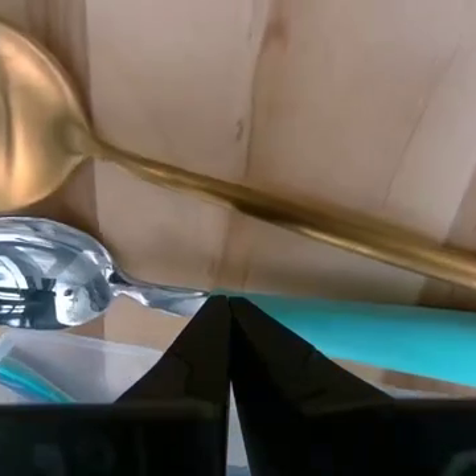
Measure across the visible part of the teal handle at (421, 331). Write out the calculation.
Actual size ≈ 1.7 cm
Opposite edges: (416, 373), (425, 308)
Size in the image = √((425 - 416)² + (373 - 308)²) = 66 px
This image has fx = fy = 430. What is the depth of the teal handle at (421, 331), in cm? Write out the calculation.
Distance = focal length × actual size / size in the image = 430 × 1.7 / 66 = 11.1 cm
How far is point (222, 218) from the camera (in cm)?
10.9
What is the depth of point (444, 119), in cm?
8.7
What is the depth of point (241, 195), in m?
0.102
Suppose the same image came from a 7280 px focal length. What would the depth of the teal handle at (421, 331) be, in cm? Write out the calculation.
Distance = focal length × actual size / size in the image = 7280 × 1.7 / 66 = 187.5 cm
